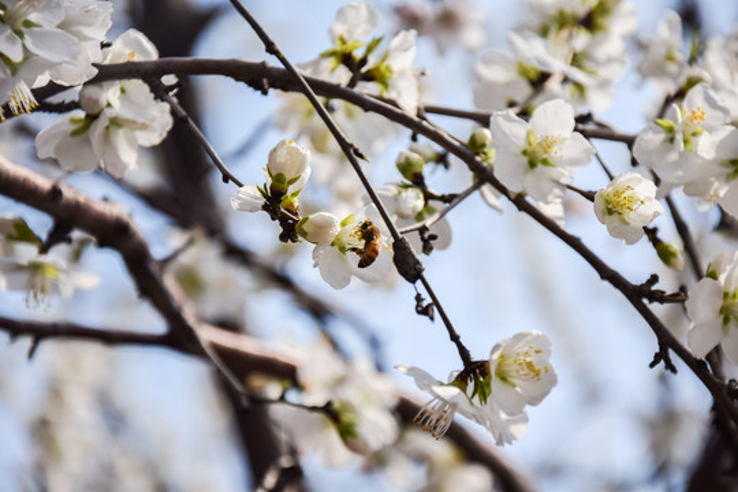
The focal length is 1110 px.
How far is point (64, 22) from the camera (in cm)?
30.5
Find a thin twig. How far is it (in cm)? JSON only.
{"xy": [196, 133], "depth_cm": 30.3}
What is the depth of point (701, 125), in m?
0.342
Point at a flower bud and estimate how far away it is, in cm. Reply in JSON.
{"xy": [287, 166], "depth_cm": 30.5}
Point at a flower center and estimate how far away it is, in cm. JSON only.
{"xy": [520, 366], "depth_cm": 31.9}
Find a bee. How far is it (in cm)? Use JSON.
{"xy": [368, 243], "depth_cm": 29.4}
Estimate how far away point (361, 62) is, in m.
0.368
